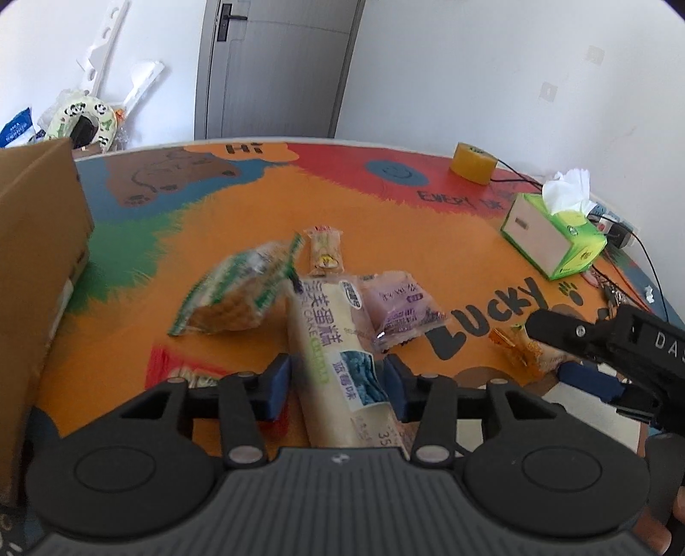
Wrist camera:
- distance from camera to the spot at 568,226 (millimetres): 277
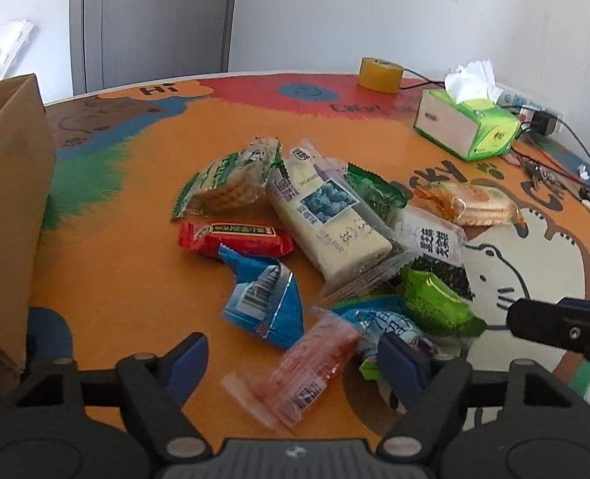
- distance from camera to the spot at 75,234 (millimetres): 222
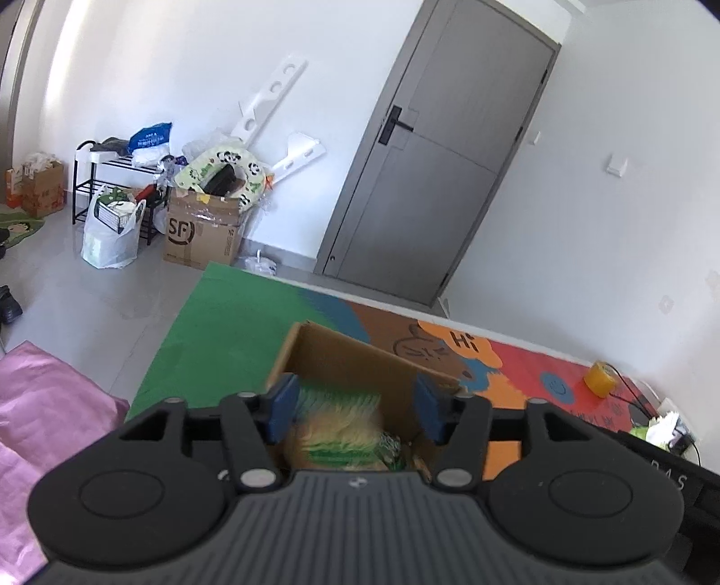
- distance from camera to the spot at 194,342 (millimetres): 327
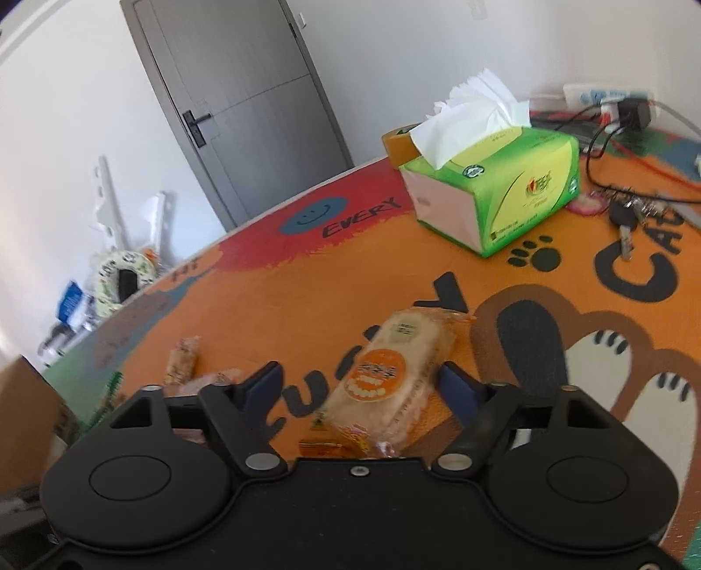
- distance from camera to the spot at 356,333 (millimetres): 214
